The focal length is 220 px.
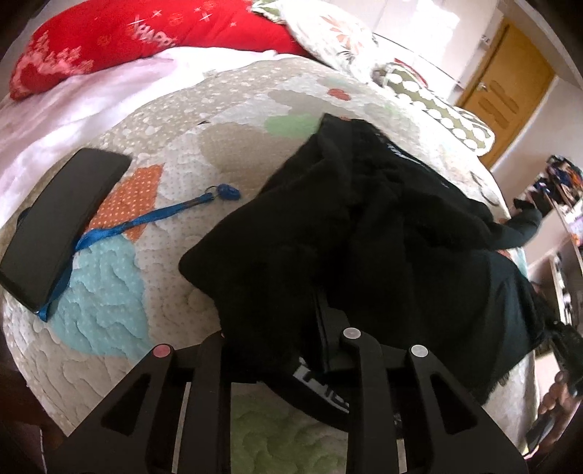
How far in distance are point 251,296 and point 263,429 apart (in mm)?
76

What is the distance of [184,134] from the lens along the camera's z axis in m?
0.194

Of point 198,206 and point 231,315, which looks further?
point 198,206

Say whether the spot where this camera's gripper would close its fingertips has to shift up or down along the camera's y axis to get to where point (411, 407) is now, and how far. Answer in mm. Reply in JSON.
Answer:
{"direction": "down", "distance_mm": 18}

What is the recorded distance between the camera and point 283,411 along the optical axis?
94 mm

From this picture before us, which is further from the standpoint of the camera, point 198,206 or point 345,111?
point 345,111

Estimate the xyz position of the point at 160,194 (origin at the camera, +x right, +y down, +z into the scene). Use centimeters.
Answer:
(-9.8, -3.4, 14.9)

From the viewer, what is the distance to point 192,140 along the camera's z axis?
191 mm

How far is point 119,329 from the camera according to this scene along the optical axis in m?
0.092

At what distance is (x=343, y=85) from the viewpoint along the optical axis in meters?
0.387

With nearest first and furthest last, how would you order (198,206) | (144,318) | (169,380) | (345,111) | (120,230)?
(169,380), (144,318), (120,230), (198,206), (345,111)

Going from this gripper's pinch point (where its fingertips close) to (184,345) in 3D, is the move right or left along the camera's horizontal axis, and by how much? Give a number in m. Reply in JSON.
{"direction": "left", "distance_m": 0.055}

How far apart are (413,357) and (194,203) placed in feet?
0.519

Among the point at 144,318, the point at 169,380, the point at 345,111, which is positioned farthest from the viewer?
the point at 345,111

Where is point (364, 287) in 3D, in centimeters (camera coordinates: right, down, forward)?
(4.3, 2.8, 12.0)

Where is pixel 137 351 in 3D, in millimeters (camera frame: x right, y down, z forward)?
(-82, 61, 89)

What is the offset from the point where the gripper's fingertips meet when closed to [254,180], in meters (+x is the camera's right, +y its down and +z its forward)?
(-0.028, -0.083, 0.050)

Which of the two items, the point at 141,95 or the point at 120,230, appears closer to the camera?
the point at 120,230

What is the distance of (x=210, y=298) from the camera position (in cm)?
11.8

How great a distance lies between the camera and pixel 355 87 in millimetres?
398

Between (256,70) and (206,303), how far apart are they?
0.414m

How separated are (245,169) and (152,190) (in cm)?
8.1

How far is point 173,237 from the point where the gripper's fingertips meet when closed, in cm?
8.3

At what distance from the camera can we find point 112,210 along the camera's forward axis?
13.1 cm

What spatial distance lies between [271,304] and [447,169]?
404mm

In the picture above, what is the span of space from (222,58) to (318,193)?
45.0 cm

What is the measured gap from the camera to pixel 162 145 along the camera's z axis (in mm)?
179
